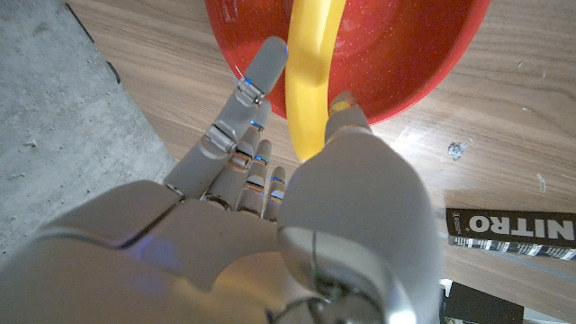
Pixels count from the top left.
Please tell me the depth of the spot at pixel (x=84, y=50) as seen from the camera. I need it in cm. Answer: 27.7 cm.
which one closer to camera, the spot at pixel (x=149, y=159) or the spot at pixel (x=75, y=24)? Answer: The spot at pixel (x=75, y=24).
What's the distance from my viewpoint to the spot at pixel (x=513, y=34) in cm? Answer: 14.0 cm.
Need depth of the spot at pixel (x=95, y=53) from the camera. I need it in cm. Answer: 29.2 cm.
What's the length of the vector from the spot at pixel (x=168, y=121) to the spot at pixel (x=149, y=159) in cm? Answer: 12.6 cm.
